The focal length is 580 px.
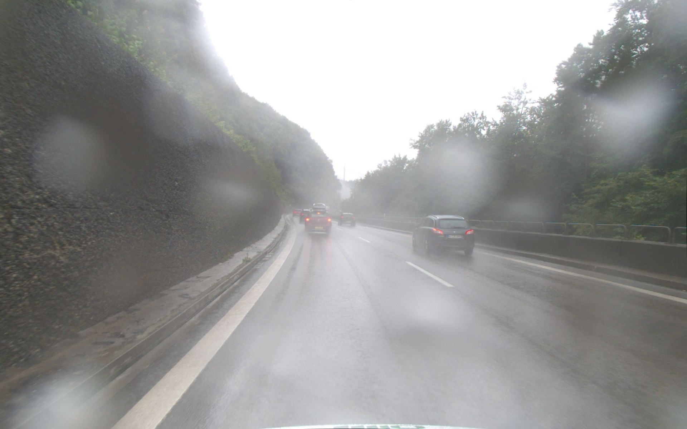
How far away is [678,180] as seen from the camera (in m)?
22.8

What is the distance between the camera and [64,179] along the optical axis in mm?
6788

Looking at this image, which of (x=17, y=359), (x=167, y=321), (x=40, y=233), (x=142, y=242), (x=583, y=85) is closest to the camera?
(x=17, y=359)

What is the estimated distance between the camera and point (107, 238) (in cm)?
782

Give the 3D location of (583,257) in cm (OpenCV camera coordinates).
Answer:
(746, 140, 1838)

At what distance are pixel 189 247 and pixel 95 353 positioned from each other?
632 centimetres

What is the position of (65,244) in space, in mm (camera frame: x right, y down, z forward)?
(-3203, 360, 6524)

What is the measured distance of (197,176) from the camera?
14717 mm

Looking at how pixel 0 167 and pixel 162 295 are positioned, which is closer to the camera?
pixel 0 167

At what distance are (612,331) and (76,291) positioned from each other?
6834 millimetres

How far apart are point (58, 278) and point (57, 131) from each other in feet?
6.25

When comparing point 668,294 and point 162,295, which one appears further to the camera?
point 668,294

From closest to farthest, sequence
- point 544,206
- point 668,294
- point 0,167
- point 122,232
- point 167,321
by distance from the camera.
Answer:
point 0,167 → point 167,321 → point 122,232 → point 668,294 → point 544,206

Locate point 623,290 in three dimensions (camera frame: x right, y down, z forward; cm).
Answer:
(566, 157, 1194)

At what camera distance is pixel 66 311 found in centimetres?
630

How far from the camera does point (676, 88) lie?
32.3 m

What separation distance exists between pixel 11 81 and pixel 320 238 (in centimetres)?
3008

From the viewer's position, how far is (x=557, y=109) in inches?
2072

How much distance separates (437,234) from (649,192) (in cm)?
970

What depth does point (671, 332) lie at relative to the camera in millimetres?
7807

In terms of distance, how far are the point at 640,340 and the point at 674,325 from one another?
61.9 inches

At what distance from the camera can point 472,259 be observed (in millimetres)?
20390

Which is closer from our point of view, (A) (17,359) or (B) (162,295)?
(A) (17,359)
